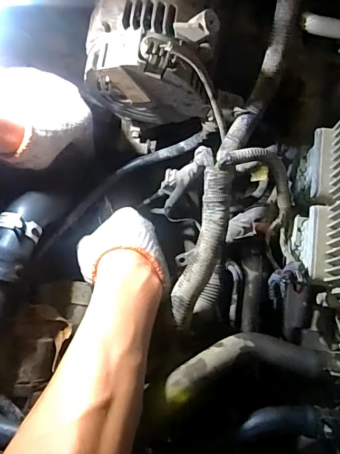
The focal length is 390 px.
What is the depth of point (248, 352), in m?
0.339
